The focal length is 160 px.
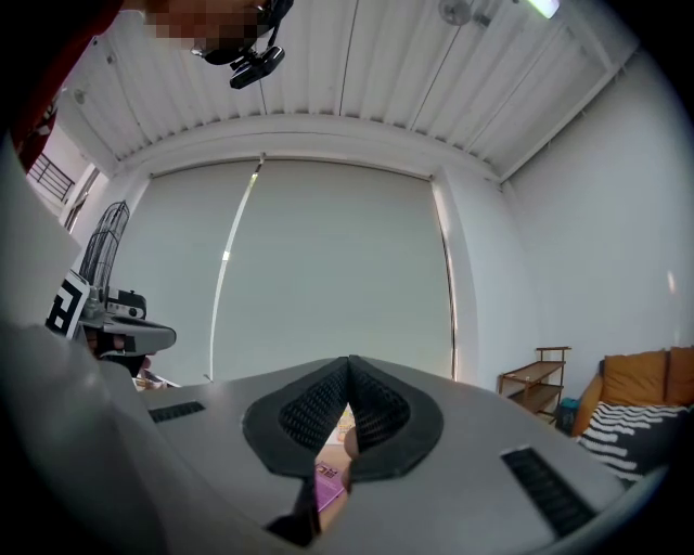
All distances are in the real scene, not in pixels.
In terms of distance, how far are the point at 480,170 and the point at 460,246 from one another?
1.25 meters

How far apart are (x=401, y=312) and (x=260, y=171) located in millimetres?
1758

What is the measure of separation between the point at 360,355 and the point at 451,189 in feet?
5.42

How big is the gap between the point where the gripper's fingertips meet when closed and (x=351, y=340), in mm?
995

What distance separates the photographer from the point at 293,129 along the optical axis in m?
1.18

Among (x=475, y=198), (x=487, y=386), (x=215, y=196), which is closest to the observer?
(x=487, y=386)

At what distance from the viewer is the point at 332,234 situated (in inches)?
47.38

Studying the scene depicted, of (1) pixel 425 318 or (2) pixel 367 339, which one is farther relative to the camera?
(1) pixel 425 318

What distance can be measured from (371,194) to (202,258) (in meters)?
1.51

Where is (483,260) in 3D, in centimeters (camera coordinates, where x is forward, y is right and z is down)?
(115.1, 107.2, -13.8)

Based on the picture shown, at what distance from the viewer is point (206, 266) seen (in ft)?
3.18

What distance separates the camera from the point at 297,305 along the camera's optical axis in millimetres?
1025

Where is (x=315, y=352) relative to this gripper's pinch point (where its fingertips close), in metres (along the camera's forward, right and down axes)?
(0.861, -0.243, 0.429)

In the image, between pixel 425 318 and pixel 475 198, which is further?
pixel 475 198

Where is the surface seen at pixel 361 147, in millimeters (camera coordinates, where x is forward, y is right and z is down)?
(1352, 71, -1268)

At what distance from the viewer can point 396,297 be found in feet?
3.83

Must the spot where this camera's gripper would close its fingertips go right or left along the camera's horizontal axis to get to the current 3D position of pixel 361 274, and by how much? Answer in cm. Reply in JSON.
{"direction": "right", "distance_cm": 5.9}

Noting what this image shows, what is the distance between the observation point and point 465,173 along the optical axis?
57.82 inches

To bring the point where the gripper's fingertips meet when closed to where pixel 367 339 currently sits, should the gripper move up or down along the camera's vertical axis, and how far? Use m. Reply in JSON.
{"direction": "down", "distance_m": 0.368}

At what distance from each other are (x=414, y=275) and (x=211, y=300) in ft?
4.97

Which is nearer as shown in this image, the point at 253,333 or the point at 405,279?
the point at 253,333

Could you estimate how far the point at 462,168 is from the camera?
1472 mm

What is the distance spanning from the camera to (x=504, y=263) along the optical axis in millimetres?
1210

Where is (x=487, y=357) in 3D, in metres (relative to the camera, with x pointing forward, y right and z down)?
(0.944, 0.992, 0.598)

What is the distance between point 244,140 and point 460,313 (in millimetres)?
2550

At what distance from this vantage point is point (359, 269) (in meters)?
1.17

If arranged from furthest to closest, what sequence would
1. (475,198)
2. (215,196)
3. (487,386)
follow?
(475,198), (215,196), (487,386)
